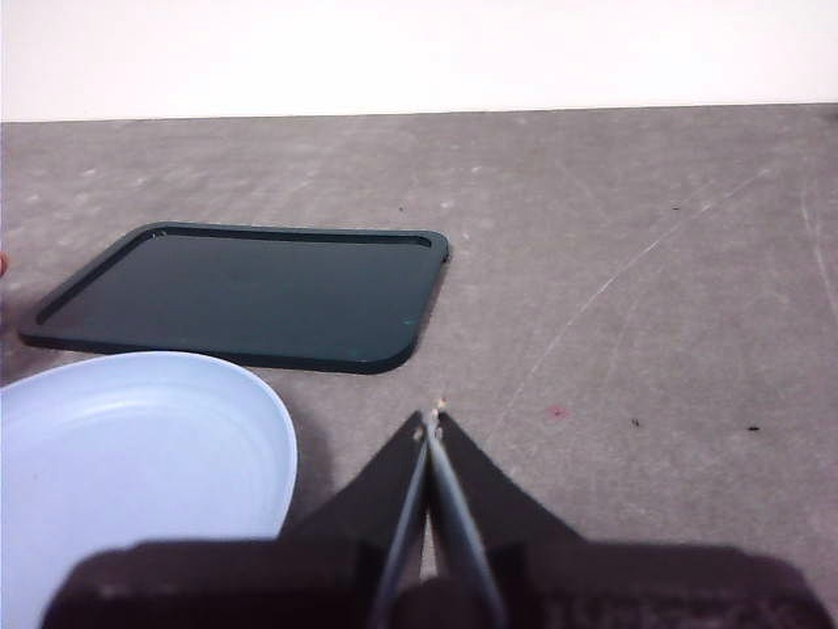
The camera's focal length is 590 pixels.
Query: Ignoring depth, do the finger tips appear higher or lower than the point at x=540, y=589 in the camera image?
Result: In the camera image, the finger tips appear higher than the point at x=540, y=589.
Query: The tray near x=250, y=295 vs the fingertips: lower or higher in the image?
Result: The tray near x=250, y=295 is higher in the image.
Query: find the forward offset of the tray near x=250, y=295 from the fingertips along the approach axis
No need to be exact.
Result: I'd say 262 mm.
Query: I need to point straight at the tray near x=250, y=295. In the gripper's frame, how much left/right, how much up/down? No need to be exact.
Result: Move 120 mm to the left and 61 mm down.
